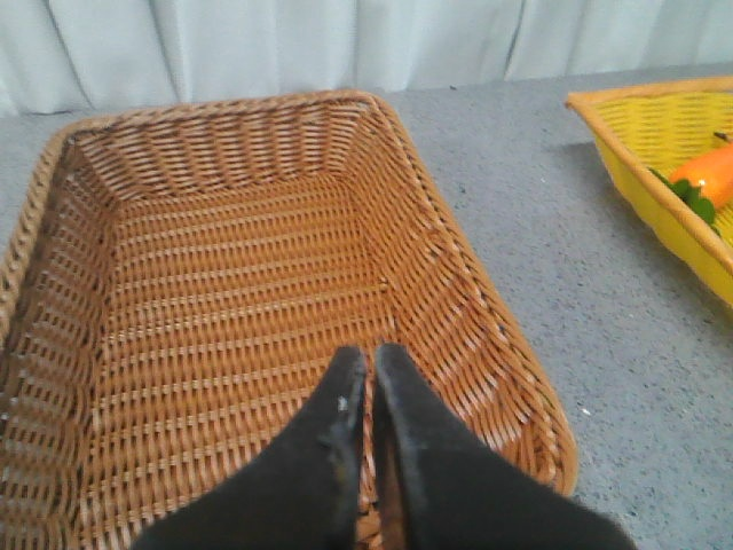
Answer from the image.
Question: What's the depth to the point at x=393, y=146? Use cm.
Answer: 38.0 centimetres.

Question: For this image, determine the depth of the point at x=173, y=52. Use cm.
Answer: 52.3 centimetres.

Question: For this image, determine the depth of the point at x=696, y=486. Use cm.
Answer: 27.9 centimetres.

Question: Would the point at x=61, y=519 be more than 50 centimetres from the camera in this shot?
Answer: No.

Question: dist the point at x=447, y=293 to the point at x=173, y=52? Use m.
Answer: 0.374 metres.

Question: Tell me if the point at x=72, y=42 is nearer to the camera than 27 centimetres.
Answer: No.

